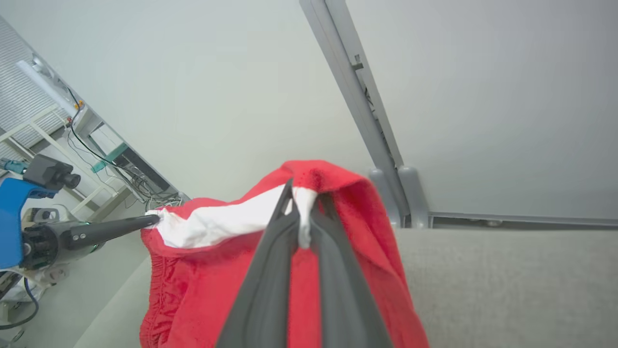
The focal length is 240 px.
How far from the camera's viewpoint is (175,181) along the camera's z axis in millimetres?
977

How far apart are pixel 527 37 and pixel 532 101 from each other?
10.1 cm

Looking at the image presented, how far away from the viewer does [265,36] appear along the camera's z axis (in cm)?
43.8

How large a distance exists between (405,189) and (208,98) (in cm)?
54.1

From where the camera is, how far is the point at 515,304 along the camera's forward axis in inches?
7.15

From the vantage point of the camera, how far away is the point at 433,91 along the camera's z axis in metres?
0.40

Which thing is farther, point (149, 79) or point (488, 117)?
point (149, 79)

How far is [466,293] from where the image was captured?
0.20m

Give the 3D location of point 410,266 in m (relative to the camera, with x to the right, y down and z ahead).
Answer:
(0.109, 0.101, 0.247)

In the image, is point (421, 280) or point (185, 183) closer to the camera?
point (421, 280)

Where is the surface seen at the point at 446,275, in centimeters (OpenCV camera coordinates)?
(13.5, 10.1, 22.4)

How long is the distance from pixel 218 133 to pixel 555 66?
2.335 feet

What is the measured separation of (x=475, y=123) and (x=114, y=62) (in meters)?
0.86

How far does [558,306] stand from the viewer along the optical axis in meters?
0.17

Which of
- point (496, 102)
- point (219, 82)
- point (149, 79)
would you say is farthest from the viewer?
point (149, 79)

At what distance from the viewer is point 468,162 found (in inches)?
18.25

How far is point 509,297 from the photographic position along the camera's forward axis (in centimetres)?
18.8

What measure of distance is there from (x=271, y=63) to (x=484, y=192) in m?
0.52

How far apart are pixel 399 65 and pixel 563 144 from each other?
0.30 m

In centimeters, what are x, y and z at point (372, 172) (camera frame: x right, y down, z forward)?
(15.9, 0.3, 57.2)

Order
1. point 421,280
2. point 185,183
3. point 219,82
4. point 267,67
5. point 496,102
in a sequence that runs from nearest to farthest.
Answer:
point 421,280
point 496,102
point 267,67
point 219,82
point 185,183

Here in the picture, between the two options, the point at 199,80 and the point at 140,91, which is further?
the point at 140,91

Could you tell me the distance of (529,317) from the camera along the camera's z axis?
0.17m
